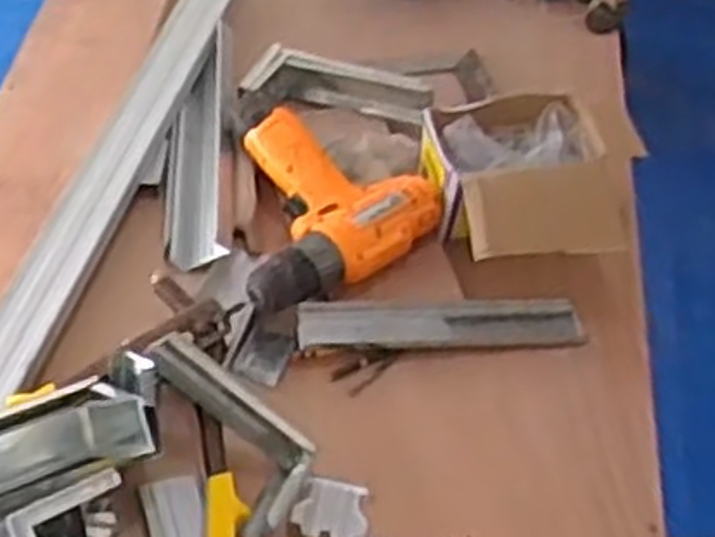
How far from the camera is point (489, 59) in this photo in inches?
49.26

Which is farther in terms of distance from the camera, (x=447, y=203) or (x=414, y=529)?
(x=447, y=203)

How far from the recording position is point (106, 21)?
46.62 inches

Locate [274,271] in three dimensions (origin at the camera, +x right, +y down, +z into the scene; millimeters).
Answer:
(-66, 2, 917)

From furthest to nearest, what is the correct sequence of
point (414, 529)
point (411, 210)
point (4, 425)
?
point (411, 210) > point (414, 529) > point (4, 425)

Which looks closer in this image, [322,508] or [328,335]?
[322,508]

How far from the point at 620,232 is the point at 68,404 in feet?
1.634

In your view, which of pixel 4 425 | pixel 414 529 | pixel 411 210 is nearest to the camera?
pixel 4 425

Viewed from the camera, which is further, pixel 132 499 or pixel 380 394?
pixel 380 394

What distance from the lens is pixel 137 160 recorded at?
3.332 feet

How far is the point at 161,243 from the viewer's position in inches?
38.54

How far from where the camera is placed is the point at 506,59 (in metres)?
1.248

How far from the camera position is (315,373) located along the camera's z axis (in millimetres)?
917

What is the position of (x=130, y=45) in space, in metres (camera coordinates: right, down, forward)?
(-0.225, -0.221, 1.143)

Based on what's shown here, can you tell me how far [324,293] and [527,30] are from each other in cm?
48.6

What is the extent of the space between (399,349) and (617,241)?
0.745 feet

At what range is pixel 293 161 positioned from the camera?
3.269ft

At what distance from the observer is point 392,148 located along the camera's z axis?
1.072 m

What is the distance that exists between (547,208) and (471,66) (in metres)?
0.288

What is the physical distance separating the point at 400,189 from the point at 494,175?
0.088m

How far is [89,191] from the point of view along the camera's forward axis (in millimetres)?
975

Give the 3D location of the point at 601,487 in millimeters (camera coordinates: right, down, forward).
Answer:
(175, 158, 879)

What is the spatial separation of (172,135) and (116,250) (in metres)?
0.145
